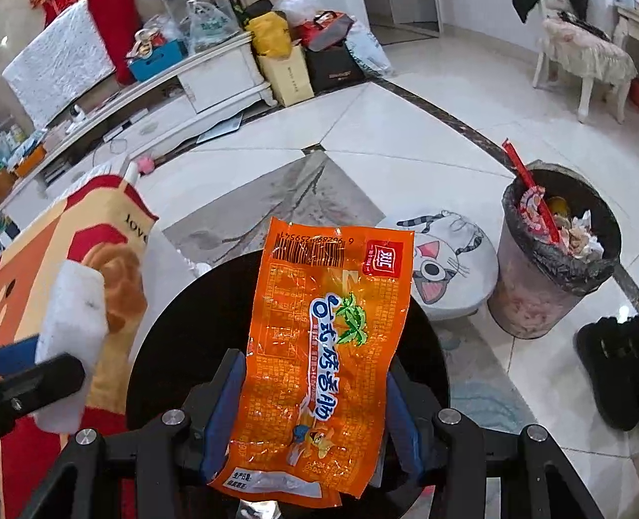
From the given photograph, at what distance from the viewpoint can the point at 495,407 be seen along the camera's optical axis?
50.2 centimetres

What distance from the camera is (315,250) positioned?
5.28 inches

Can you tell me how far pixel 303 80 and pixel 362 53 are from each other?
390 mm

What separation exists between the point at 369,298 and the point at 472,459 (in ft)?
0.25

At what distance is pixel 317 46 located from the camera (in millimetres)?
1424

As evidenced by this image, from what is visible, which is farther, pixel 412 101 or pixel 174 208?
pixel 412 101

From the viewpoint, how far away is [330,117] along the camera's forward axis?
1.38 m

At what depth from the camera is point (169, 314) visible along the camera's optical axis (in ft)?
0.67

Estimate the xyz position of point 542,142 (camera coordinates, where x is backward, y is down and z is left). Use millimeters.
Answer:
(-998, -515, -953)

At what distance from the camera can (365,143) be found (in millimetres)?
1169

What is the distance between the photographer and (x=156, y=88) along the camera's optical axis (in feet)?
4.84

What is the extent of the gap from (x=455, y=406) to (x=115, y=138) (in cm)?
192.1

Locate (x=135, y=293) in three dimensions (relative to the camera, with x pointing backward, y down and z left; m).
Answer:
(-0.266, 0.031, 0.181)

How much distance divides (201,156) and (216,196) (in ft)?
1.44

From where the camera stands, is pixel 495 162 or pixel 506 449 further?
pixel 495 162

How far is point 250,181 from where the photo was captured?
116.7 centimetres

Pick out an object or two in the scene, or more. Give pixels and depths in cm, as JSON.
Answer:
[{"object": "pale tiled floor", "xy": [383, 139], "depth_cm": 115.9}, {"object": "orange plastic snack wrapper", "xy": [328, 355], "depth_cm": 12.1}, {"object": "round cat-print stool", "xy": [453, 265], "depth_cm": 54.2}, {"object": "black bag", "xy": [553, 270], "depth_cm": 36.2}, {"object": "round black counter", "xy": [172, 350], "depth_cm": 20.7}]

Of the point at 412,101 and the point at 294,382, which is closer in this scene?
the point at 294,382
